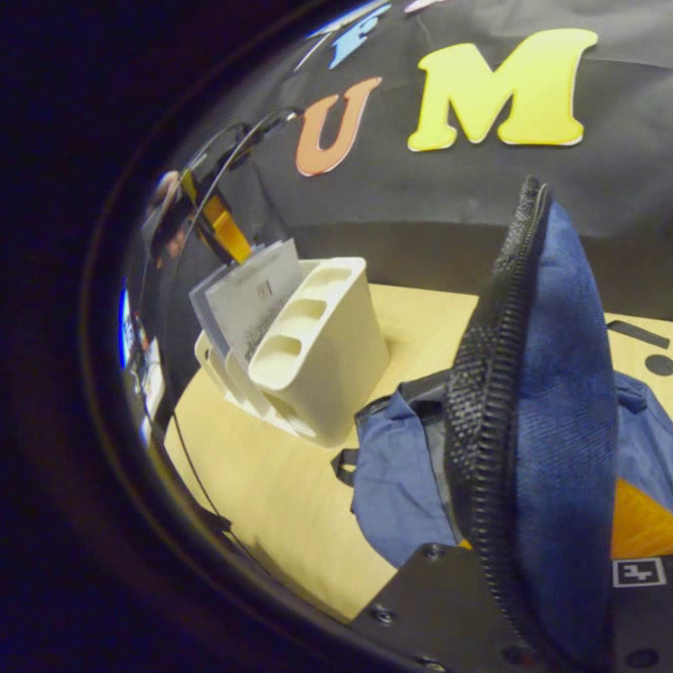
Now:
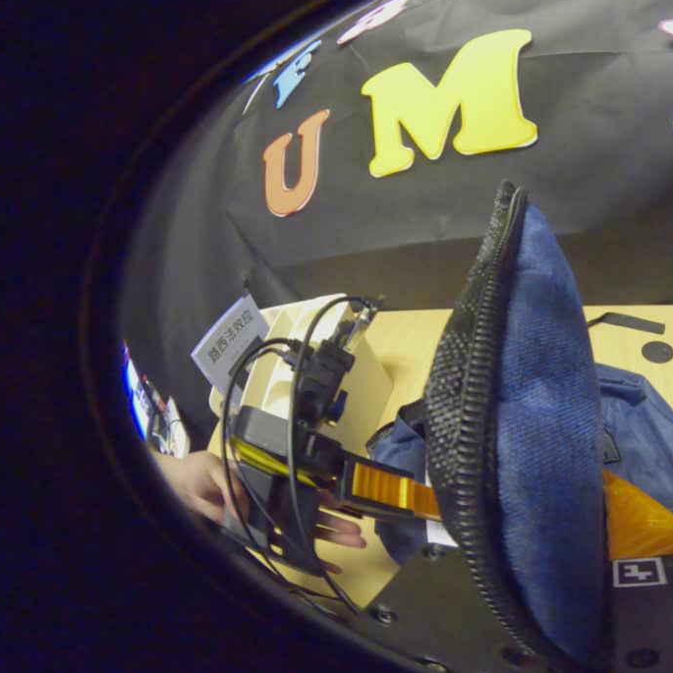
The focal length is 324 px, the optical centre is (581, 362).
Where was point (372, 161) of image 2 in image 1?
[413, 135]
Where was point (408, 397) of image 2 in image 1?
[407, 374]
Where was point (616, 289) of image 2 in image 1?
[626, 299]
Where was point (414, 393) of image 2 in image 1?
[414, 370]
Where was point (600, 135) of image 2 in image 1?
[643, 147]
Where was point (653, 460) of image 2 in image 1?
[648, 468]
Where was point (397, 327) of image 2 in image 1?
[405, 303]
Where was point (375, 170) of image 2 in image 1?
[414, 144]
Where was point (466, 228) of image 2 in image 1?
[492, 215]
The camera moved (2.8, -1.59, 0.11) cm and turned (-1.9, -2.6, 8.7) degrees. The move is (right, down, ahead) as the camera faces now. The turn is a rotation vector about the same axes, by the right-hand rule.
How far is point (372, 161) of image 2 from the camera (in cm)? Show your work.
In image 1: (413, 135)
Lens distortion: too large to triangulate
Estimated depth ≈ 43.1 cm
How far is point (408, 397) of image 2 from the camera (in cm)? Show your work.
In image 1: (407, 374)
Lens distortion: too large to triangulate
Estimated depth ≈ 49.6 cm
